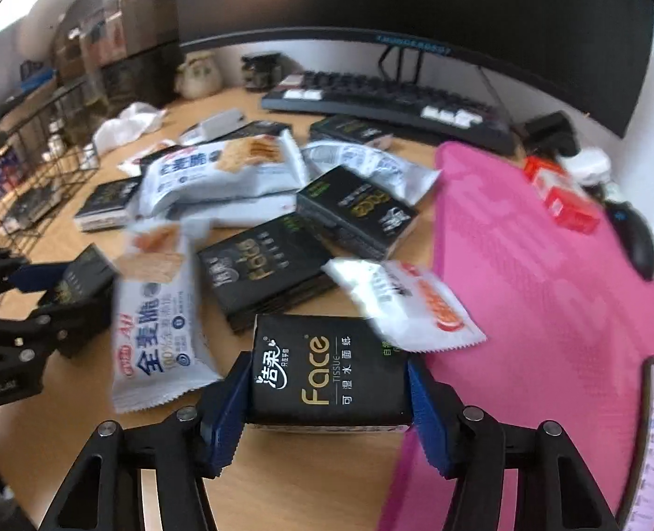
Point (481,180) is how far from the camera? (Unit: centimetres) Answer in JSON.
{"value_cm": 22.5}
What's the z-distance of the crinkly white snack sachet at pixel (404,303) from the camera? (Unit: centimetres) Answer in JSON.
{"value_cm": 11.9}
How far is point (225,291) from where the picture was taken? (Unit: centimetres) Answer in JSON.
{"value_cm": 12.5}
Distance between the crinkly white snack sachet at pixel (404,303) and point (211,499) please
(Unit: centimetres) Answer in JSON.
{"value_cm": 11.9}
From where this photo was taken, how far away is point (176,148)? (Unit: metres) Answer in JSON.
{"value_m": 0.218}
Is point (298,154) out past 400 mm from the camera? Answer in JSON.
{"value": false}
